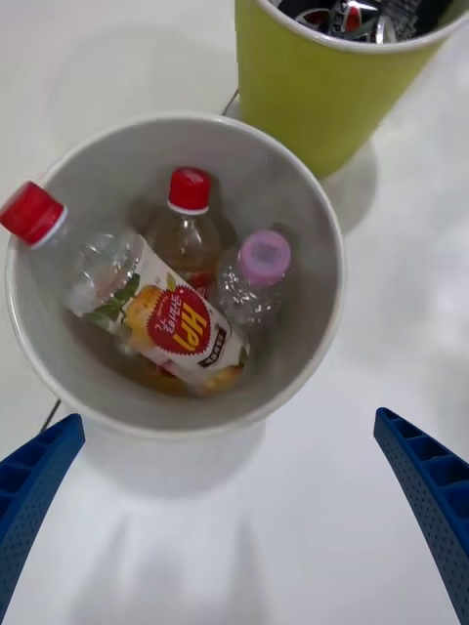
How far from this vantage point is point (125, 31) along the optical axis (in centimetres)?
51.6

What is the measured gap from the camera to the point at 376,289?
18.57 inches

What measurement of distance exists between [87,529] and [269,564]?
7.99 inches

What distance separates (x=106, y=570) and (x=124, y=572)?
1.9 centimetres

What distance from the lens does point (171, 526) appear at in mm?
420

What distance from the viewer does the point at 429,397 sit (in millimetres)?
451

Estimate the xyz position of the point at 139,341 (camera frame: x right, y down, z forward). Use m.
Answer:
(-0.064, 0.018, 0.261)

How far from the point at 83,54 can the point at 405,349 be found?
56.5 centimetres

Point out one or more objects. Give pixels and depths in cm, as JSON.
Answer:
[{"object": "green bin", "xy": [313, 88], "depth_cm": 31.2}, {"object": "plastic bottle", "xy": [182, 327], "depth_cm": 26.4}, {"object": "gray bin", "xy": [326, 253], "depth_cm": 25.0}]

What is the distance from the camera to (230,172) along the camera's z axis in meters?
0.285

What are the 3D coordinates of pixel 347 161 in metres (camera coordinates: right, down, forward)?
(0.144, -0.193, 0.482)

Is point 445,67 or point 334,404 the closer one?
point 334,404

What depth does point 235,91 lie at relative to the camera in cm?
50.7

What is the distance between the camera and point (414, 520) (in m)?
0.425

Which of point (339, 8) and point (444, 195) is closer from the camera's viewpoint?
point (339, 8)

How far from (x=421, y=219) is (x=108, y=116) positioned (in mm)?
423

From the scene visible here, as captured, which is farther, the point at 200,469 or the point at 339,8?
the point at 200,469

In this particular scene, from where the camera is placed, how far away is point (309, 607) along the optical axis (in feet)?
1.338
